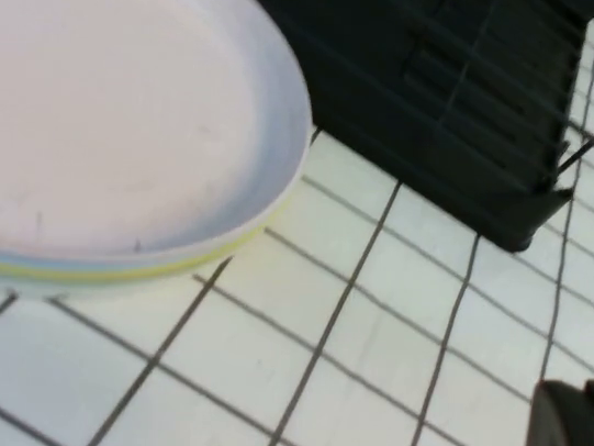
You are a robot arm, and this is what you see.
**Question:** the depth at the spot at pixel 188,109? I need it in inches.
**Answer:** roughly 10.6 in

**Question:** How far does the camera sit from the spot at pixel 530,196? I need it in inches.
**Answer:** roughly 12.7 in

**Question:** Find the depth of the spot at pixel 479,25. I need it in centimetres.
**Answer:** roughly 40.3 cm

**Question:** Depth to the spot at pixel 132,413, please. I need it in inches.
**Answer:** roughly 7.8 in

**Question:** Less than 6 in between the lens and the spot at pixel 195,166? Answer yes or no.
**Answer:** no

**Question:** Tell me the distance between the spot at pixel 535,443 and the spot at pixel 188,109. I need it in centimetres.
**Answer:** roughly 19.8 cm

